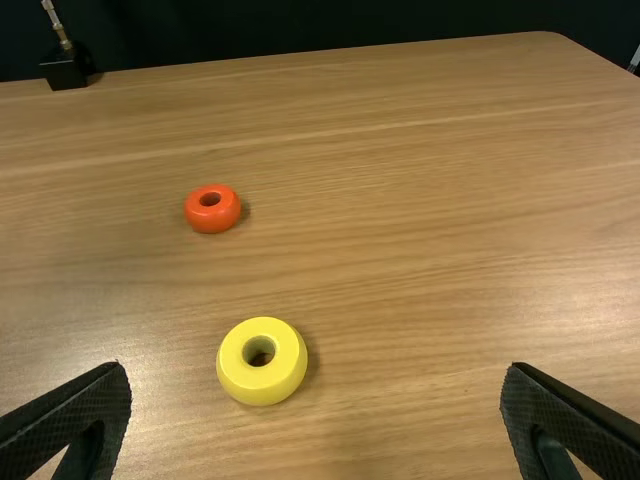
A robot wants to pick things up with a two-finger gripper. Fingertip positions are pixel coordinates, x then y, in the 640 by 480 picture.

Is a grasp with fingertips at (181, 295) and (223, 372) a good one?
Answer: No

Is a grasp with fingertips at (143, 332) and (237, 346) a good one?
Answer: No

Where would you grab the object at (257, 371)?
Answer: [[201, 389], [324, 349]]

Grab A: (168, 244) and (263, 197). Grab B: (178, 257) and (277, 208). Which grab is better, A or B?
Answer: A

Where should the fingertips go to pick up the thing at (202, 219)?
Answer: [[173, 225], [254, 204]]

